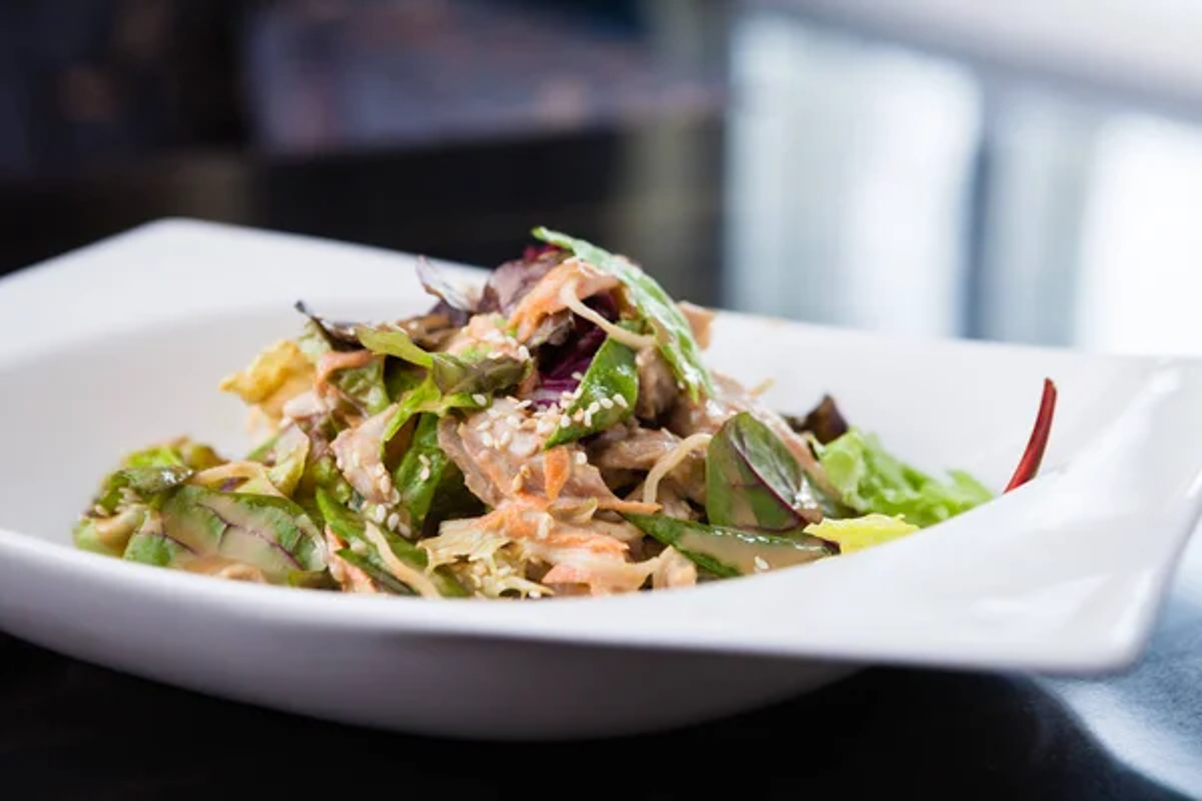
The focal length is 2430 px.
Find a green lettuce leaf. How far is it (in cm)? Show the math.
Position in the image: (648, 309)
Endpoints: (539, 227), (712, 393)
Apparent span = √((712 - 539)² + (393 - 227)²) = 240 px
Physical span ≈ 5.0 cm
Distance = focal length × physical span / apparent span = 2430 × 5.0 / 240 = 50.6 cm
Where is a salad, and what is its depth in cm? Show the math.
Position in the image: (515, 453)
Endpoints: (107, 477), (1044, 437)
Apparent span = √((1044 - 107)² + (477 - 437)²) = 938 px
Physical span ≈ 19.1 cm
Distance = focal length × physical span / apparent span = 2430 × 19.1 / 938 = 49.5 cm
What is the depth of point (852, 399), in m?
0.568
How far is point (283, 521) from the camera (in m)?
0.484
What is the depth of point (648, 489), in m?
0.488
